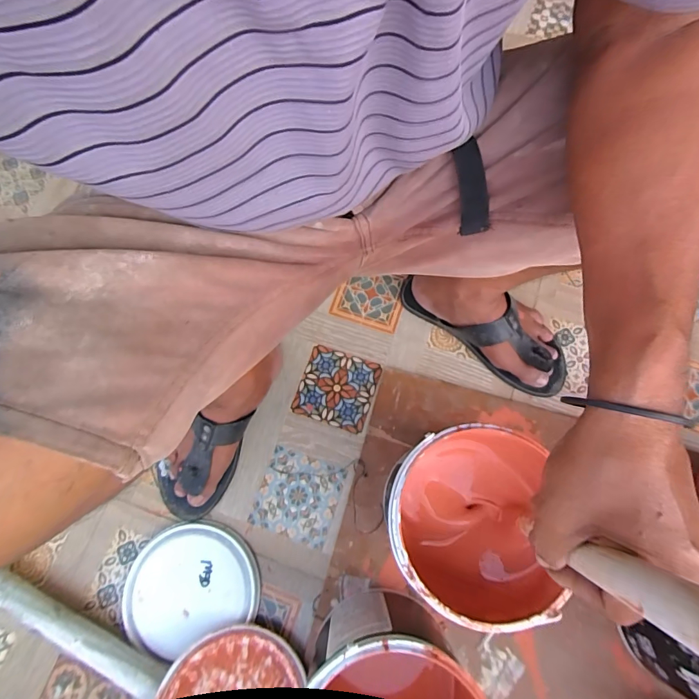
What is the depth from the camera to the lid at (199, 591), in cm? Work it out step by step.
Edges: (176, 523), (175, 660)
Actual span across the line of sight ≈ 18.2 cm
Span in the image = √((176 − 175)² + (660 − 523)²) = 137 px
Focal length ≈ 410 px
Distance = focal length × actual span ÷ span in the image = 410 × 18.2 ÷ 137 = 54.5 cm
